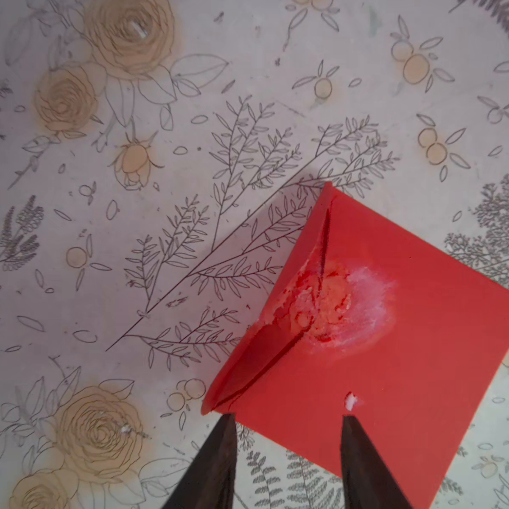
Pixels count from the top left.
The red paper envelope at (383, 322) lies at roughly 0.128 m from the camera.
The width of the red paper envelope at (383, 322) is 0.107 m.
